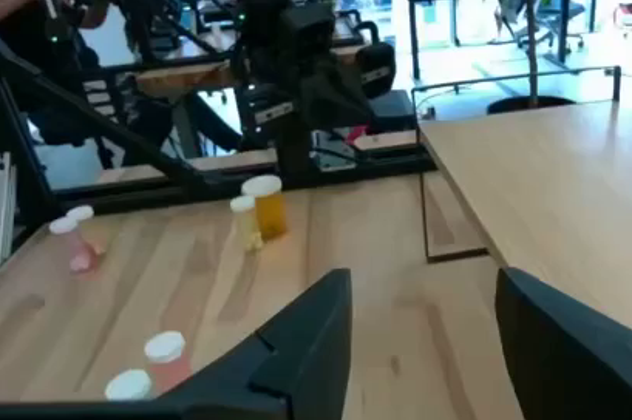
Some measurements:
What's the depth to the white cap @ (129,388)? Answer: 32.0 cm
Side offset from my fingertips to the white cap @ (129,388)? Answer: 17.7 cm left
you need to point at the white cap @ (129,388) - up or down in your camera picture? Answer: down
